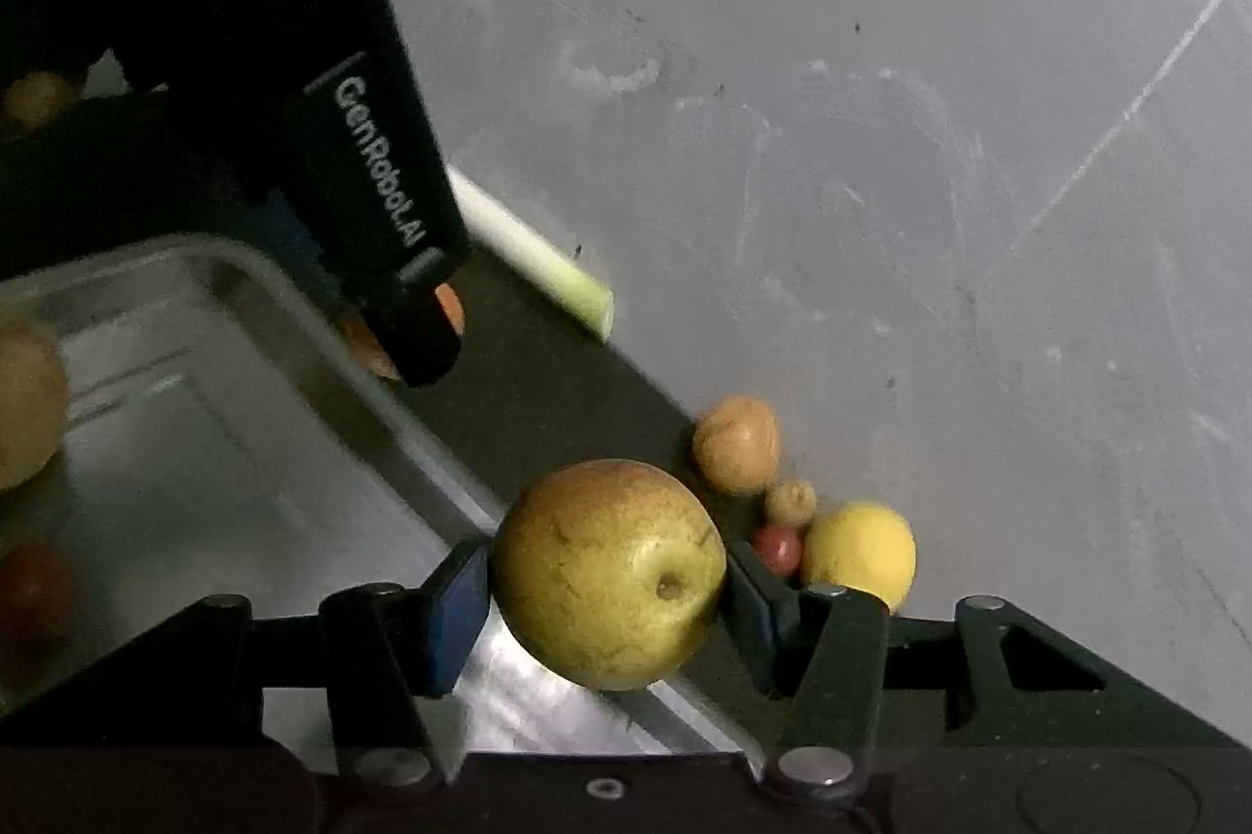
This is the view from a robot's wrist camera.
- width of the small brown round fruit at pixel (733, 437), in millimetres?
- Roughly 40 millimetres.
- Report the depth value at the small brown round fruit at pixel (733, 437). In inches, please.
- Roughly 12.4 inches.
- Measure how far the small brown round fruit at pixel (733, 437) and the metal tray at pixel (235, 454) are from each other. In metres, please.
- Roughly 0.206 metres.
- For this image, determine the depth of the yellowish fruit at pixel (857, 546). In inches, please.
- Roughly 11.5 inches.
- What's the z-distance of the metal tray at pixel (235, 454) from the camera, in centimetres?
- Roughly 20.3 centimetres.
